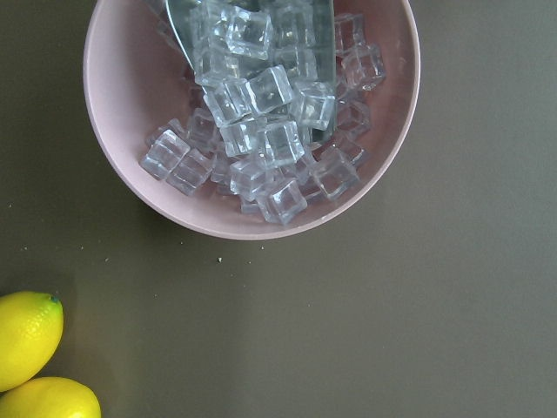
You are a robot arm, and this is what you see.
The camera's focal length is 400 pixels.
In this image, the depth of the point at (367, 245) is roughly 33.8 centimetres.
The distance from the point at (111, 100) to the point at (348, 276) is 22.5 centimetres.
For the point at (411, 296) versus the point at (325, 174), closer to the camera is the point at (325, 174).
